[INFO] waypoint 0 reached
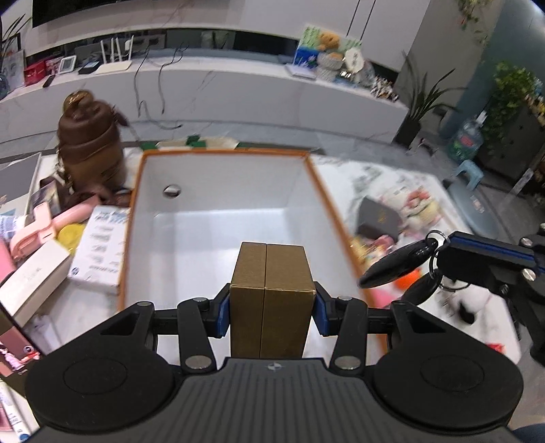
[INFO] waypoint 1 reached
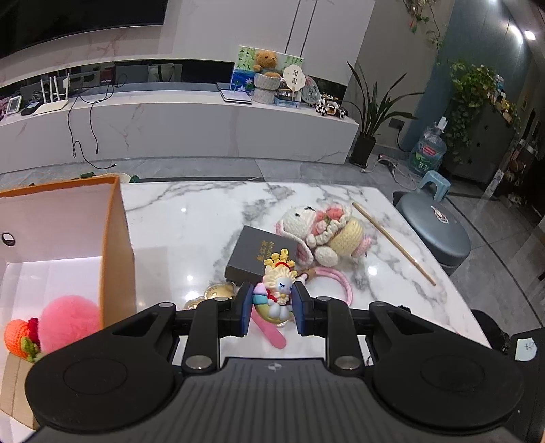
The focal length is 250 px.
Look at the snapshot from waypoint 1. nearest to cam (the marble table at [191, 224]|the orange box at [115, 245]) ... The orange box.
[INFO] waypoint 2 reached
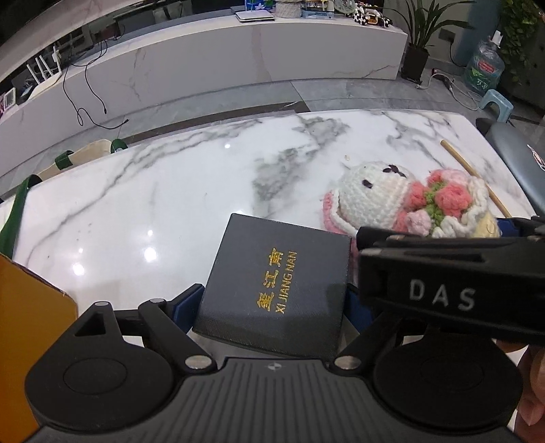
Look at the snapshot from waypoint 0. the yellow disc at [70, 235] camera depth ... 27.0 centimeters.
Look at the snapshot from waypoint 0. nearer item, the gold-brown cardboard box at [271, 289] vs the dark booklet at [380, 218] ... The gold-brown cardboard box.
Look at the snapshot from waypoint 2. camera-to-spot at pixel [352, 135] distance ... 24.0 centimeters.
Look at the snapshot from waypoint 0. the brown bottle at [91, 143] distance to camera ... 26.7 centimeters.
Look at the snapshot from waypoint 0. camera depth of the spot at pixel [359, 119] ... 143.5 centimeters.
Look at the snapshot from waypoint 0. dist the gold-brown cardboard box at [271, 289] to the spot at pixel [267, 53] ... 161.0 centimeters.
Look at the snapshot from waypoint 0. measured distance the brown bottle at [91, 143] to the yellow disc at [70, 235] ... 13.1 centimeters.
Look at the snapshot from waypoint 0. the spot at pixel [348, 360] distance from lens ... 6.2 centimeters.
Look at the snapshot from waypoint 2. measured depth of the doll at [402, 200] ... 12.9 centimeters.
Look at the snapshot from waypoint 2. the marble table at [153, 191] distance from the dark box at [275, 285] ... 14.7 centimeters.
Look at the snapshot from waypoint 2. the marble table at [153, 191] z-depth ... 20.3 centimeters.
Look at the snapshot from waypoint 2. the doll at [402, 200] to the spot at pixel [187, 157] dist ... 18.8 centimeters.
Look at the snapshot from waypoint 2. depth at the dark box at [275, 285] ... 12.1 centimeters.
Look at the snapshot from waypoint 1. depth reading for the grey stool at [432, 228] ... 52.0 centimeters.
